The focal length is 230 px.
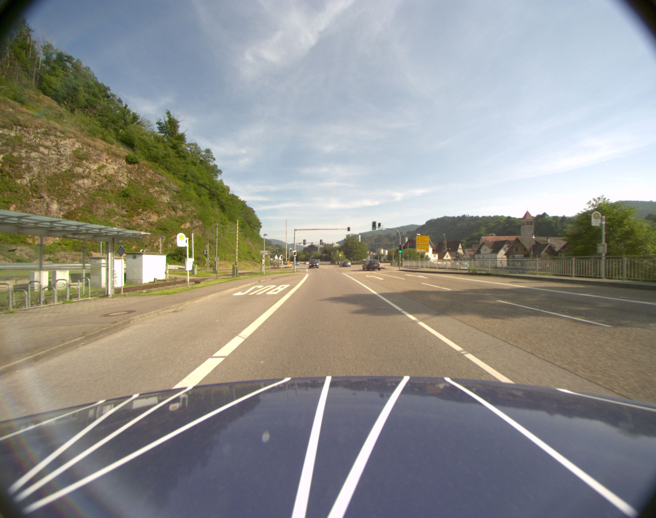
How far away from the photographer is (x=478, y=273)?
18.5 meters

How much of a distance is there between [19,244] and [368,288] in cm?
4637

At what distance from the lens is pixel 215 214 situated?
65.7 m

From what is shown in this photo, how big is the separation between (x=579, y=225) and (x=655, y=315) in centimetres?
1556

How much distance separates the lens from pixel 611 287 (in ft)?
33.4

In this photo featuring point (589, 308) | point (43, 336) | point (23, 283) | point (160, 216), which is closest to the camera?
point (43, 336)

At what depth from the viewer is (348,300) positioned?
9316 mm

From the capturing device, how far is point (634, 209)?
51.7ft

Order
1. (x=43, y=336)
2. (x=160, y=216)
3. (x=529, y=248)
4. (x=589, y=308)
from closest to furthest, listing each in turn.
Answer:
(x=43, y=336) < (x=589, y=308) < (x=160, y=216) < (x=529, y=248)

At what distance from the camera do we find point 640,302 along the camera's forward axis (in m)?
7.27

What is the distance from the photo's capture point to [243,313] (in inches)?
306

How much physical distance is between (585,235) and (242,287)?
2369 cm

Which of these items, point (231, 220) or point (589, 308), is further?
point (231, 220)

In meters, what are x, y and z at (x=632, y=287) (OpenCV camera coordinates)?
(12.49, 1.06, 9.48)

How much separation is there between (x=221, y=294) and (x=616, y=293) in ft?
54.6

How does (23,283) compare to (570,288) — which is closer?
(570,288)

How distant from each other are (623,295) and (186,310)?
53.2ft

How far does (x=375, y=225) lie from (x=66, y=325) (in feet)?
97.3

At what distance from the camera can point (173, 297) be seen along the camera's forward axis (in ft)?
35.8

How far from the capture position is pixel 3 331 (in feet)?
19.2

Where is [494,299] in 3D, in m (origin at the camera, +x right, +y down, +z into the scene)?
(6.13, 1.42, 8.53)

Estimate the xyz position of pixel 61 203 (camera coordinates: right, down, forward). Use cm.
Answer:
(-4117, -895, 3544)

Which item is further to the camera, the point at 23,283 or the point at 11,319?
the point at 23,283
